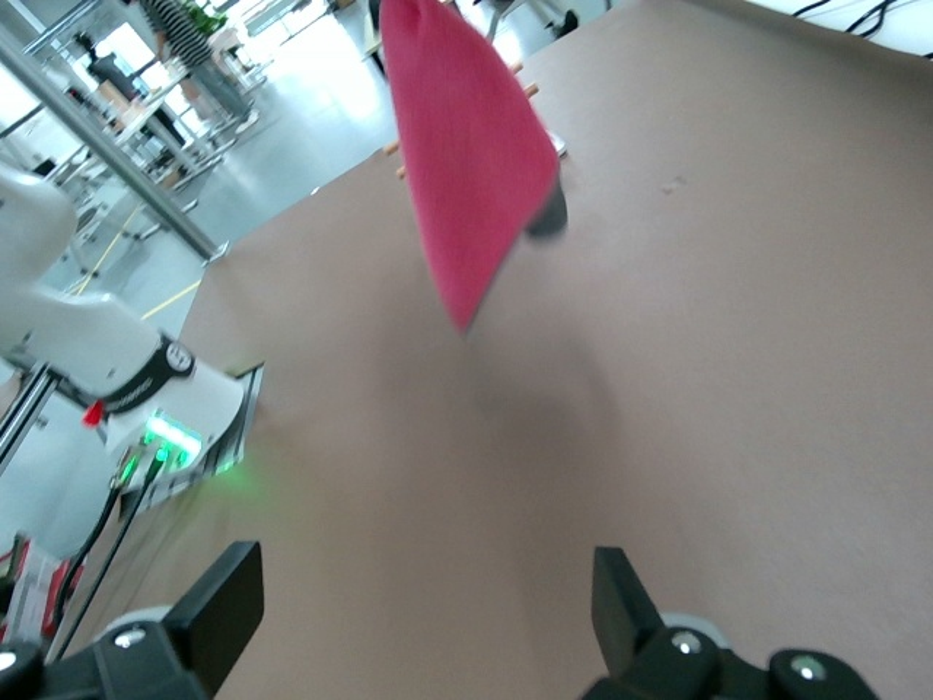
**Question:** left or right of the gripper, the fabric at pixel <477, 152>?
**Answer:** right

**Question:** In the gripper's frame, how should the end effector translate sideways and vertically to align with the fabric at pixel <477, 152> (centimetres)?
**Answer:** right by 1.8, up by 17.2

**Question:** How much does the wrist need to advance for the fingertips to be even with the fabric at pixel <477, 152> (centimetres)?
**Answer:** 25.3

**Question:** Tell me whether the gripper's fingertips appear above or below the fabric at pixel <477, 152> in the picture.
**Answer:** below

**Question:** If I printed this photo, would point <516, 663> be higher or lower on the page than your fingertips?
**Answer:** lower

